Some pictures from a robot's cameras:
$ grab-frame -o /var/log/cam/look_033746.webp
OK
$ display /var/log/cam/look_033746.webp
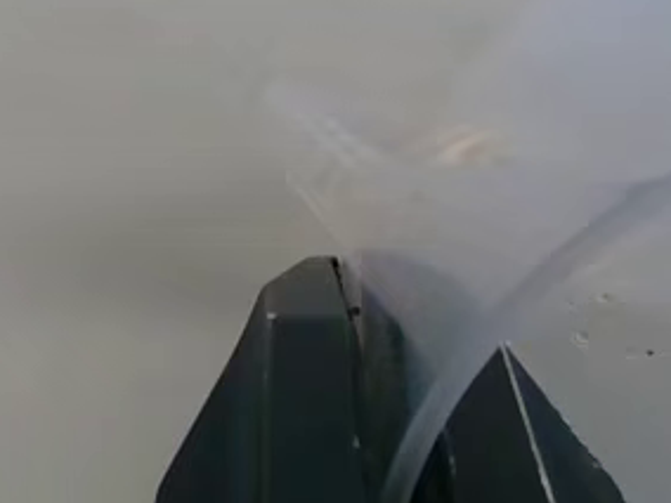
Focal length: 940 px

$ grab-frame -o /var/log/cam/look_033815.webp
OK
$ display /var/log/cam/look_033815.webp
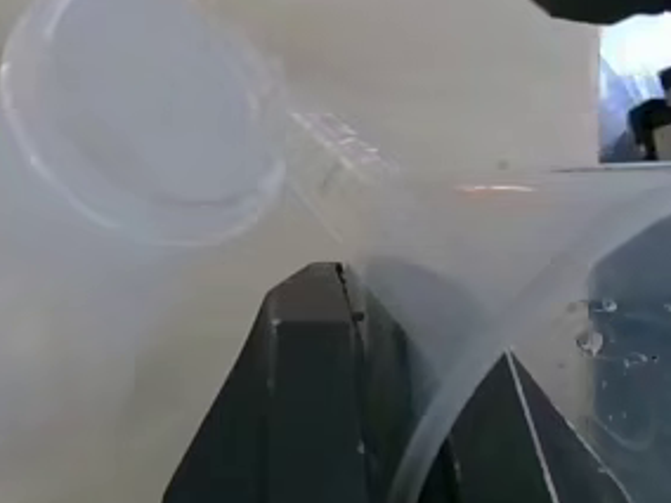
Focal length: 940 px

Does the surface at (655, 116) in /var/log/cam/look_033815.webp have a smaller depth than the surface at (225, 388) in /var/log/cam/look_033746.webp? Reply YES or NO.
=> NO
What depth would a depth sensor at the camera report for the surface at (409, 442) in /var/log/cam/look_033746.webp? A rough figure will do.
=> Approximately 3 in
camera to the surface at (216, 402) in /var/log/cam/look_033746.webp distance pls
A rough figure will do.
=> Approximately 3 in
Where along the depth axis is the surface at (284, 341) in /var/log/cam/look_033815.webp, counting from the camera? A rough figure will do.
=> Approximately 3 in
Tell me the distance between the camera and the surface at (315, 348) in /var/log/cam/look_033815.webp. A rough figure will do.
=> Approximately 3 in
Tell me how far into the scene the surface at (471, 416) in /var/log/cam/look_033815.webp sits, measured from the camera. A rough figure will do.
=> Approximately 3 in
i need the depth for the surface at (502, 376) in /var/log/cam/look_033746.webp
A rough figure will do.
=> Approximately 3 in
